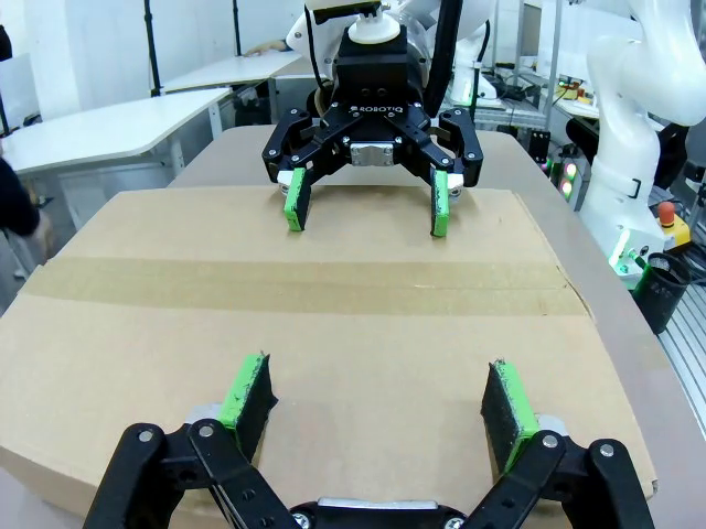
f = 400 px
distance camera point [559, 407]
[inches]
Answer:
5.4 in
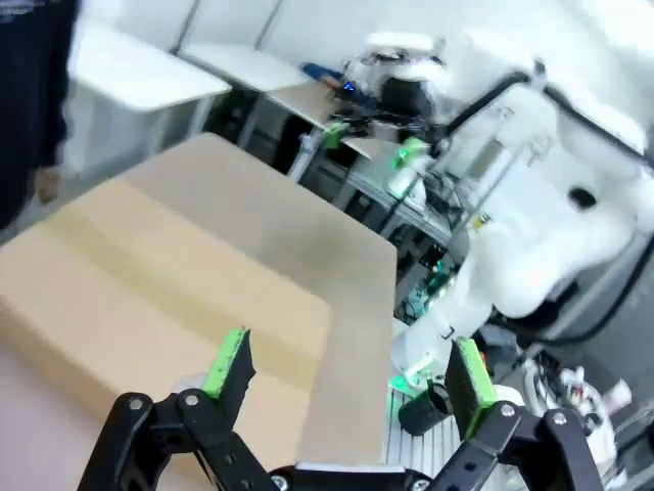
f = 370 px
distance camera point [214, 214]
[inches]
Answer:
26.7 in
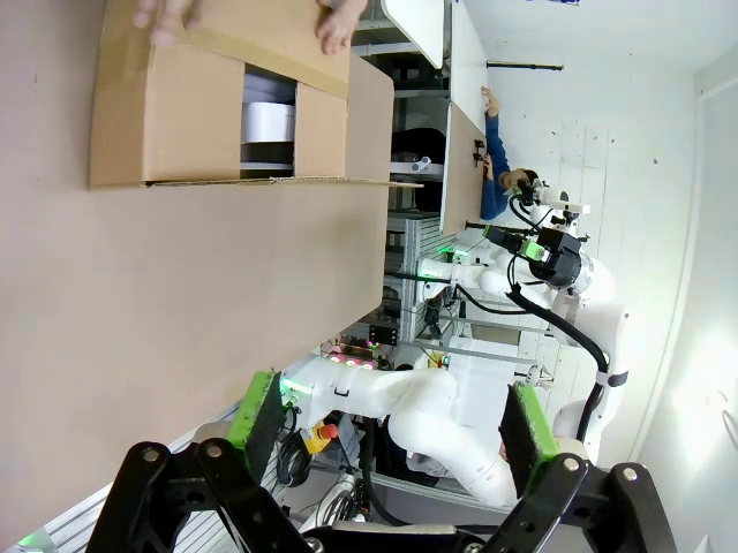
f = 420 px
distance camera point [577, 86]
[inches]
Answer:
102.4 in
